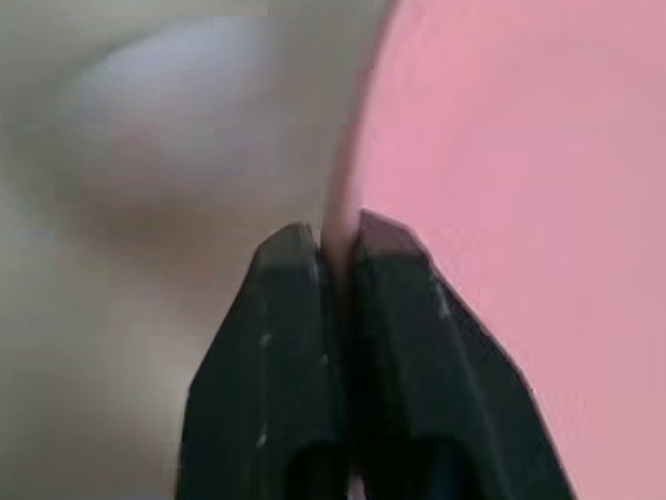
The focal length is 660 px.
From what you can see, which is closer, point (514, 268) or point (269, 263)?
point (269, 263)

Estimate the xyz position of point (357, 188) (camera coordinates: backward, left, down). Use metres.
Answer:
(-0.084, -0.003, -0.008)

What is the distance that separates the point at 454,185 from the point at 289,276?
6.5cm

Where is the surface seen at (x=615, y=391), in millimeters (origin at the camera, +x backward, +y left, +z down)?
(-160, -64, 32)

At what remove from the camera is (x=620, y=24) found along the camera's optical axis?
0.170 meters

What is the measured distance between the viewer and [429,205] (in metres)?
0.126

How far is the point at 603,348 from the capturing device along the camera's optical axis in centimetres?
15.6

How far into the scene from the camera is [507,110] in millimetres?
143

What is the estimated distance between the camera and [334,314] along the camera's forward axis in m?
0.079

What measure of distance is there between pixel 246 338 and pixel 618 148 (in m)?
0.131

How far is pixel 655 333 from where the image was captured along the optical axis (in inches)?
6.72

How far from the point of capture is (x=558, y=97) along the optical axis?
155mm

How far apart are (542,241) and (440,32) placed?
1.98 inches

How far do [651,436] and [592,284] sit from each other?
4.5cm

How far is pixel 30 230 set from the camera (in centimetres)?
14.9

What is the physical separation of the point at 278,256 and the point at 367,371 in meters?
0.017

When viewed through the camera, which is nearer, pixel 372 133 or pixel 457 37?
pixel 372 133

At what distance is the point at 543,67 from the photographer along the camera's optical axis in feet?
0.498

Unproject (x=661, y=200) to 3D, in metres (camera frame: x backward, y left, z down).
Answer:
(-0.176, -0.083, -0.013)

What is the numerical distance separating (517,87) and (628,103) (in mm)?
43

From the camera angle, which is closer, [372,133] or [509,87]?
[372,133]
